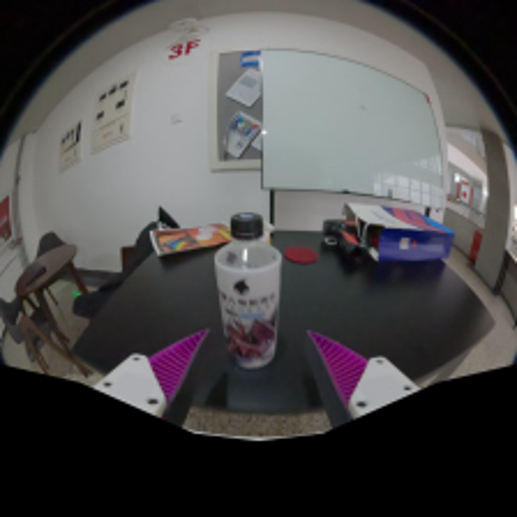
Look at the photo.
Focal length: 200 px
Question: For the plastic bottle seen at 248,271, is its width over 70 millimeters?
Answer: No.

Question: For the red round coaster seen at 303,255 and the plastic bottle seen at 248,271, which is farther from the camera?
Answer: red round coaster

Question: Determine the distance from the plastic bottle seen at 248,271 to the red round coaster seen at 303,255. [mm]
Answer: 378

